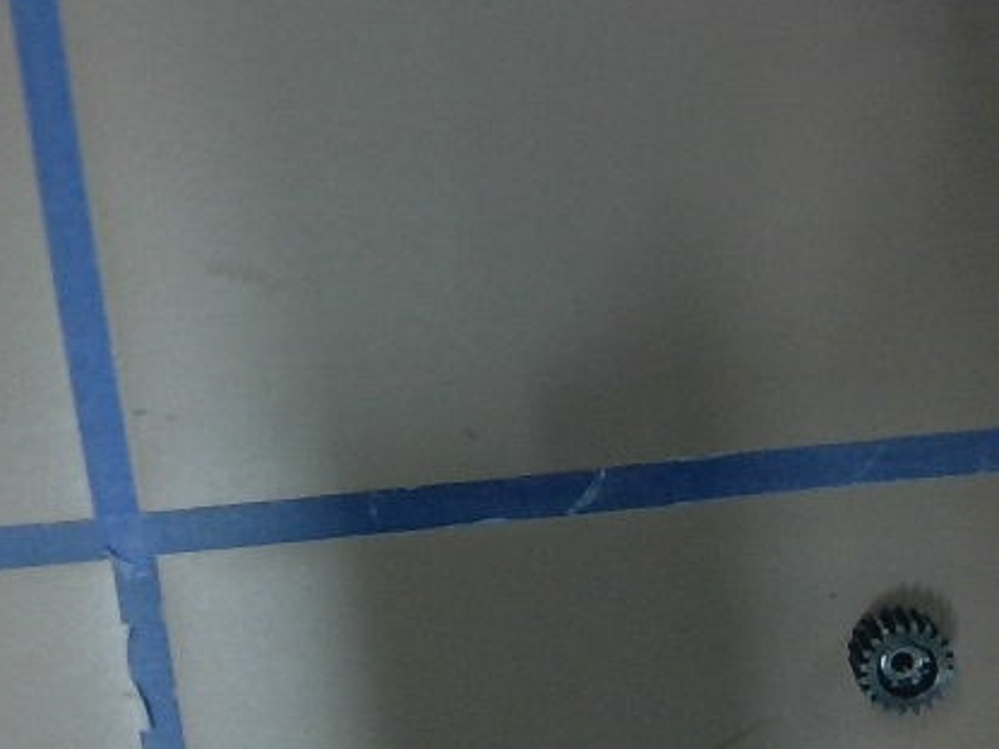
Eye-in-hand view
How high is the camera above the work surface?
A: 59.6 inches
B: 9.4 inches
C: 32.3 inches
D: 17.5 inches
B

